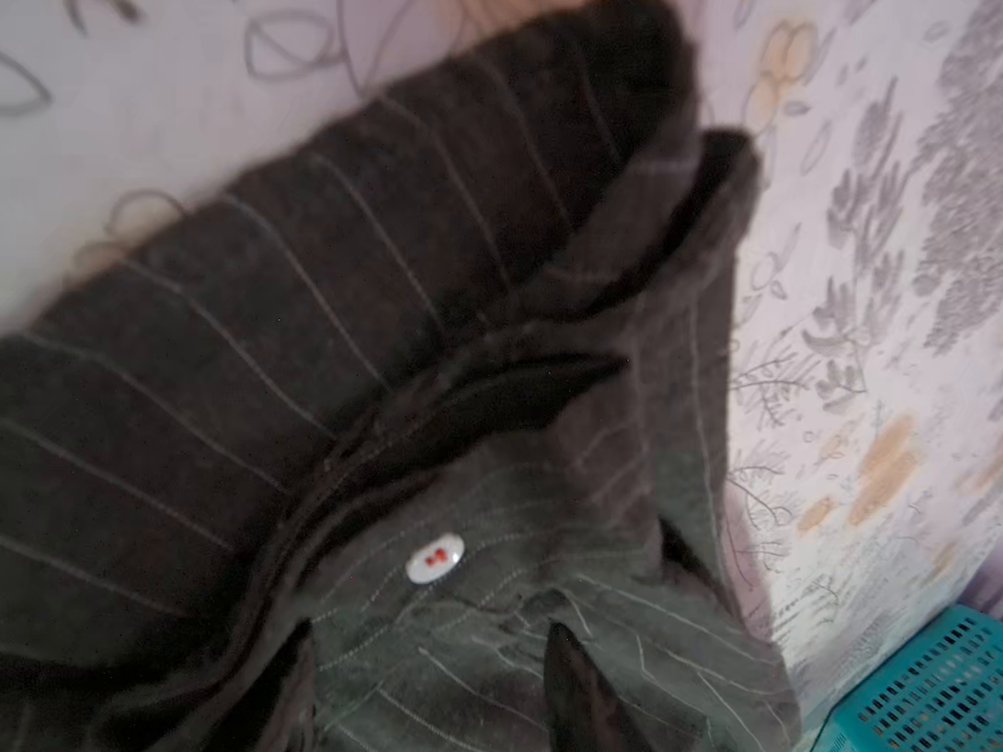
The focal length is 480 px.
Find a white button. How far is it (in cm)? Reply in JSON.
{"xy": [439, 555], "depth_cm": 8.6}
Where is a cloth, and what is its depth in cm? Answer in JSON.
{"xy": [96, 495], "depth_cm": 6.3}
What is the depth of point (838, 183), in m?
0.105
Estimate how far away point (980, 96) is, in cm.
11.2
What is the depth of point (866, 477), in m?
0.206
